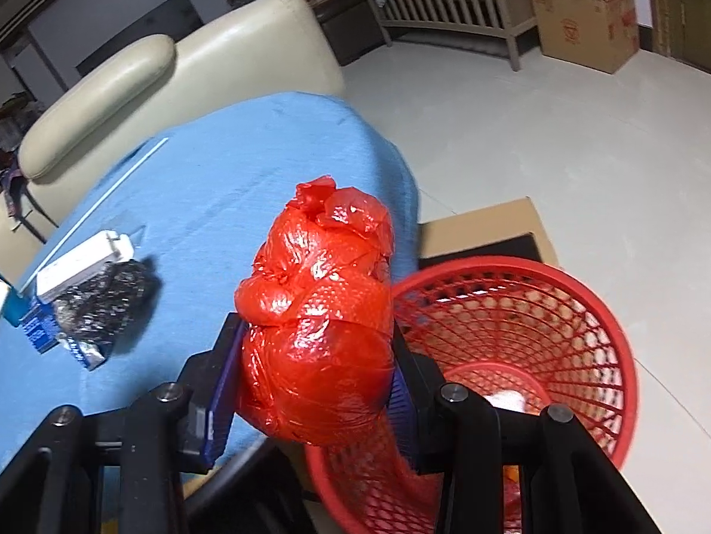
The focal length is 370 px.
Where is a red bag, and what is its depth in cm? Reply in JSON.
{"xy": [315, 304], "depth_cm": 9.1}
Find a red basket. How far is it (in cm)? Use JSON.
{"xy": [501, 322], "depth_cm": 29.9}
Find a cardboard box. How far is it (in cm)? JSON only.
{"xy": [587, 23], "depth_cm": 109.9}
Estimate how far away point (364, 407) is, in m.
0.088
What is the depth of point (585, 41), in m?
1.179
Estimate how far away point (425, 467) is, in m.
0.062
